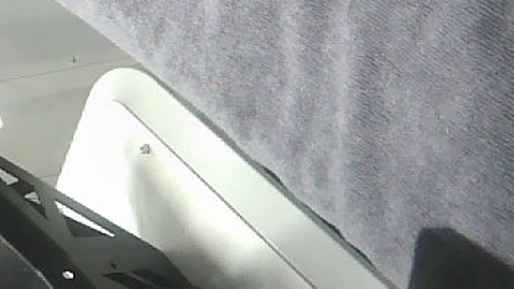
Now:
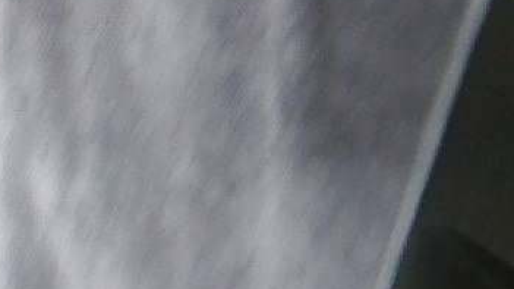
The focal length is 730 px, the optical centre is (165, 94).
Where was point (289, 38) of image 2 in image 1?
out of view
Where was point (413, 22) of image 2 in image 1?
out of view
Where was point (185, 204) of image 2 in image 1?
out of view
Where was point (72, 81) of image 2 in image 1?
out of view
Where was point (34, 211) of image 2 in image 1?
out of view
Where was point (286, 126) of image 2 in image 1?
out of view
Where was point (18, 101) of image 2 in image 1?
out of view
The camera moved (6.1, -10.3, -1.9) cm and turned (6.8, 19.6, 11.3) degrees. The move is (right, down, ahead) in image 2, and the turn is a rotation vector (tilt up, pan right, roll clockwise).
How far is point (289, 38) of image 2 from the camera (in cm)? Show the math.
Match in image 1: out of view, so can't triangulate
Estimated depth ≈ 22.2 cm
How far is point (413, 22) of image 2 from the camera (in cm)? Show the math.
Match in image 1: out of view, so can't triangulate
Estimated depth ≈ 20.9 cm
